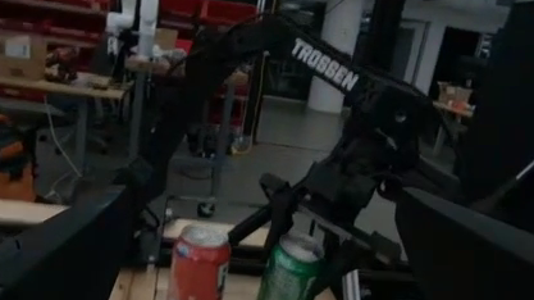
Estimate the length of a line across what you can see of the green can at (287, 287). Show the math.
True span ≈ 6.1 cm
Opposite edges: (261, 279), (313, 296)
Span in pixels = sqrt((313 - 261)^2 + (296 - 279)^2) = 55 px
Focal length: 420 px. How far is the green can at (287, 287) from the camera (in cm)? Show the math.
Depth = focal length * true span / span in pixels = 420 * 6.1 / 55 = 46.6 cm
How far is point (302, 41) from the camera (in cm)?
51.3
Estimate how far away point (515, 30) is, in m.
2.83
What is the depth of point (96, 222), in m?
0.08
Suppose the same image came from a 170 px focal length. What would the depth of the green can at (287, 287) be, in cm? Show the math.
Depth = focal length * true span / span in pixels = 170 * 6.1 / 55 = 18.9 cm
